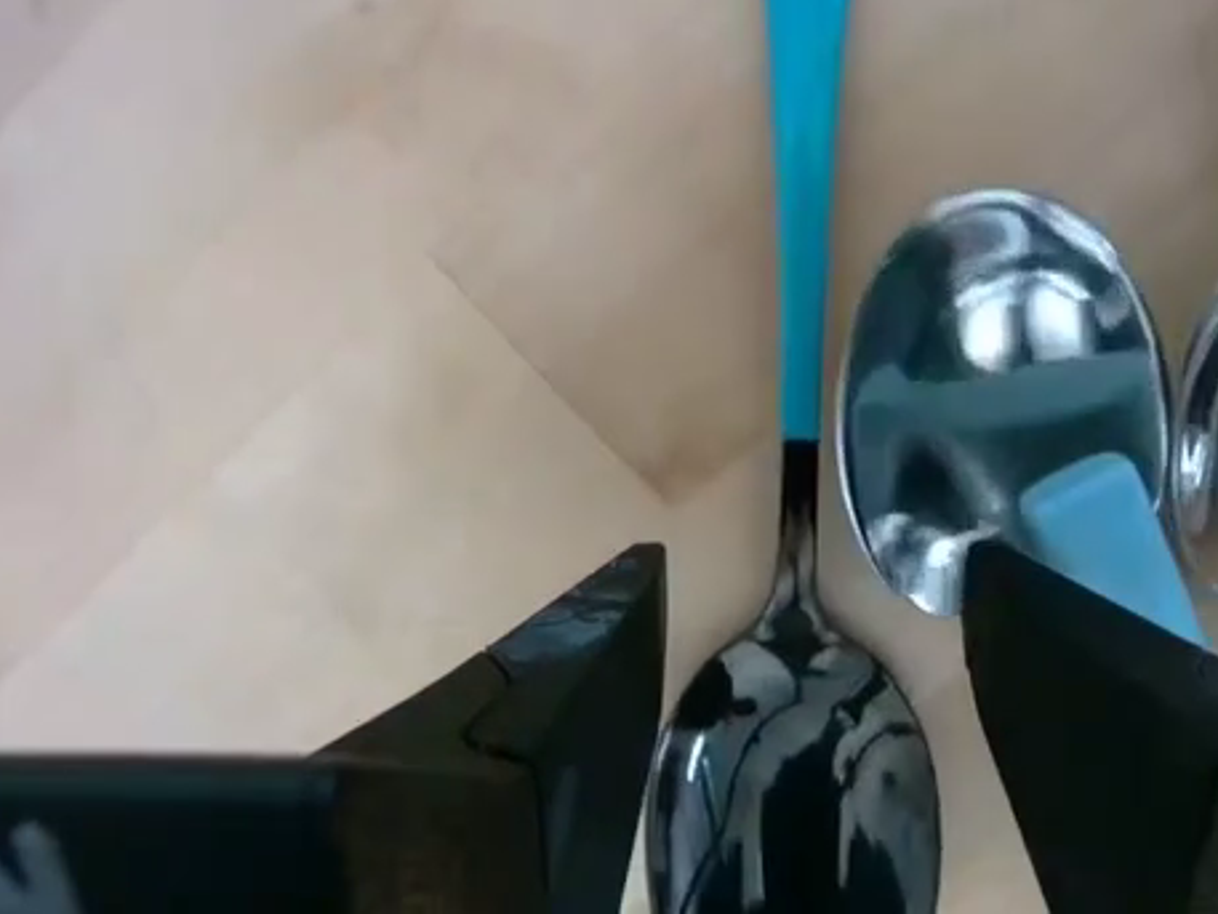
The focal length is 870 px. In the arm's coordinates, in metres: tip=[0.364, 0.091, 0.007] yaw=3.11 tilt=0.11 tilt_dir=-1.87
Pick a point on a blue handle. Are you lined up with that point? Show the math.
Blue handle: pixel (814, 38)
Where the gripper would land: (802, 568)
Error right in the image: about 0.001 m
Error up in the image: about 0.066 m
Image right, in the arm's axes = (cos(yaw), sin(yaw)) = (cos(3.11), sin(3.11)) = (-1.000, 0.032)
Image up, in the arm's axes = (-sin(yaw), cos(yaw)) = (-0.032, -1.000)
Move = error right * image right + error up * image up = 0.001 * (-1.000, 0.032) + 0.066 * (-0.032, -1.000) = (-0.003, -0.066) m
New position = tip + move = (0.364, 0.091) + (-0.003, -0.066) = (0.361, 0.025) m
Distance to move = sqrt((-0.003)^2 + (-0.066)^2) = 0.066 m
Lined up (within 0.02 m)? 0.066 >= 0.02, so no
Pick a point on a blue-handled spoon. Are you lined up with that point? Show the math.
Blue-handled spoon: pixel (742, 851)
Where the gripper would land: (802, 568)
Error right in the image: about -0.009 m
Error up in the image: about -0.035 m
Image right, in the arm's axes = (cos(yaw), sin(yaw)) = (cos(3.11), sin(3.11)) = (-1.000, 0.032)
Image up, in the arm's axes = (-sin(yaw), cos(yaw)) = (-0.032, -1.000)
Move = error right * image right + error up * image up = -0.009 * (-1.000, 0.032) + (-0.035) * (-0.032, -1.000) = (0.010, 0.035) m
New position = tip + move = (0.364, 0.091) + (0.010, 0.035) = (0.374, 0.126) m
Distance to move = sqrt(0.010^2 + 0.035^2) = 0.036 m
Lined up (within 0.02 m)? 0.036 >= 0.02, so no
